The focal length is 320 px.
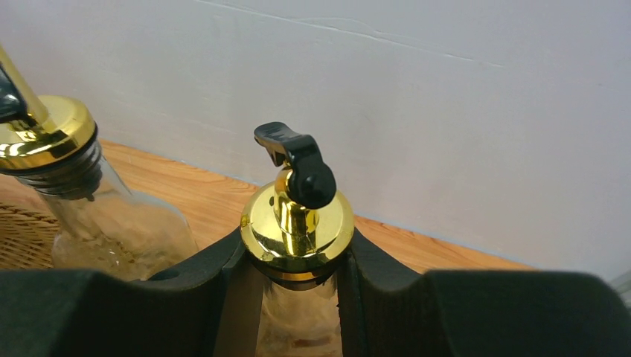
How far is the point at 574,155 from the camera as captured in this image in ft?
0.933

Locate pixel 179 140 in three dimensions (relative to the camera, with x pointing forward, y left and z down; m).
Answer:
(0.438, 0.182, -0.050)

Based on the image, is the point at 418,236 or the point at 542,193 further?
the point at 418,236

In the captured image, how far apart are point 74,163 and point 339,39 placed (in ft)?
0.741

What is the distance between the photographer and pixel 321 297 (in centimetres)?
12.3

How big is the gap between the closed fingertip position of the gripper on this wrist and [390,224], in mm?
300

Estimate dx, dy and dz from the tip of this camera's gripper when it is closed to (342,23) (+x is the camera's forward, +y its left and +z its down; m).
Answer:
(0.118, -0.031, -0.148)

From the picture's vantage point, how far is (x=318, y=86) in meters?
0.316

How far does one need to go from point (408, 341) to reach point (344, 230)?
6.0cm

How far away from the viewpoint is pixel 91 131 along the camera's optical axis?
0.121 meters

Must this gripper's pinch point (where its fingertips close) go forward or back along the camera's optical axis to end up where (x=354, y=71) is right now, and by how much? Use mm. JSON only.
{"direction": "forward", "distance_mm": 144}

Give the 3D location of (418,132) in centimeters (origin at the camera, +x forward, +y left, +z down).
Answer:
(31.7, -10.5, -4.3)

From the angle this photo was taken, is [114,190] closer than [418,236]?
Yes

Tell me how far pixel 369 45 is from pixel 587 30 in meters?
0.153

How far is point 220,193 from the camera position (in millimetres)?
438

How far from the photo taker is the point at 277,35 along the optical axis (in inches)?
11.50

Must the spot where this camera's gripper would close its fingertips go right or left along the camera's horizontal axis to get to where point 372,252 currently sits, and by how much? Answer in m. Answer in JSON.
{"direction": "right", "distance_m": 0.023}

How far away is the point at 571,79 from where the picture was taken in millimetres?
245

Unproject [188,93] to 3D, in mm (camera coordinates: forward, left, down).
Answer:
(374, 145, -97)

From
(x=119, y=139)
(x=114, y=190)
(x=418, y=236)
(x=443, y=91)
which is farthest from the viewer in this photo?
(x=119, y=139)

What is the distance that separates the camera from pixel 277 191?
0.295 ft

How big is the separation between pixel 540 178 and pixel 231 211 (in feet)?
1.149

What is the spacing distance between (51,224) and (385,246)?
1.211 ft

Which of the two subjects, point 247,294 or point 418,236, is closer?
point 247,294

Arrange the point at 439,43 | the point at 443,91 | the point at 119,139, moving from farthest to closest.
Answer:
the point at 119,139
the point at 443,91
the point at 439,43

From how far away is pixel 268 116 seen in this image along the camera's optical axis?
36.1 cm

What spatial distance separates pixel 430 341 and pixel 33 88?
607mm
